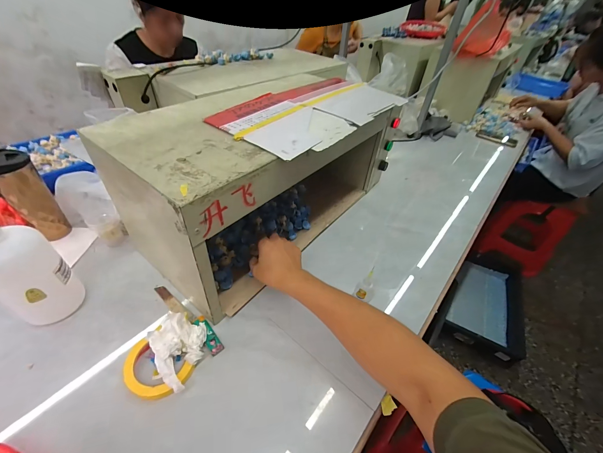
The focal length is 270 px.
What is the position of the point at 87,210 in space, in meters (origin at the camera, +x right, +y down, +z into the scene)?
(-0.489, -0.036, 0.617)

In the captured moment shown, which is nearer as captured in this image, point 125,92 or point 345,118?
point 345,118

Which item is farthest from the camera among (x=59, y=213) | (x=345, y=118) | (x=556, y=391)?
(x=556, y=391)

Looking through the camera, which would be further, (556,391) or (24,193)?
(556,391)

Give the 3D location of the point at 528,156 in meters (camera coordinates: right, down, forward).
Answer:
(1.148, -0.351, 1.364)

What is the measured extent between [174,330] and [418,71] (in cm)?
143.0

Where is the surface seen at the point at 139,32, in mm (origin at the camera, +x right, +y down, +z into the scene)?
(-624, -749, 1044)

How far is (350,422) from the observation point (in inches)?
16.21

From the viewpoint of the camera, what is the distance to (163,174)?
0.36 meters

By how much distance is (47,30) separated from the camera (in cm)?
147.2

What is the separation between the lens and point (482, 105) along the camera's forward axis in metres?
1.46

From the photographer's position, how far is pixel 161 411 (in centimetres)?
40.2

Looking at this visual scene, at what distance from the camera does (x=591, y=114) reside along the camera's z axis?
1099 millimetres

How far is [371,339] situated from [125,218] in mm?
525

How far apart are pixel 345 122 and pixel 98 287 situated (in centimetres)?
59.2

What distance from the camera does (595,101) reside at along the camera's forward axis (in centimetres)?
109.6

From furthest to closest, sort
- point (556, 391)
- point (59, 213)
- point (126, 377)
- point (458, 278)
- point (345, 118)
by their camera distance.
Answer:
point (458, 278), point (556, 391), point (59, 213), point (345, 118), point (126, 377)

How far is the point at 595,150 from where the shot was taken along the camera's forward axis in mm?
1038

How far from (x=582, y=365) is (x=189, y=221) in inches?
68.20

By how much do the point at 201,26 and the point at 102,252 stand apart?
2.05 meters

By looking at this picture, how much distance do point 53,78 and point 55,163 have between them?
1170 mm

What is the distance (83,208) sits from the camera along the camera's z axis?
61.7cm

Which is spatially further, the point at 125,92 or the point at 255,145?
the point at 125,92
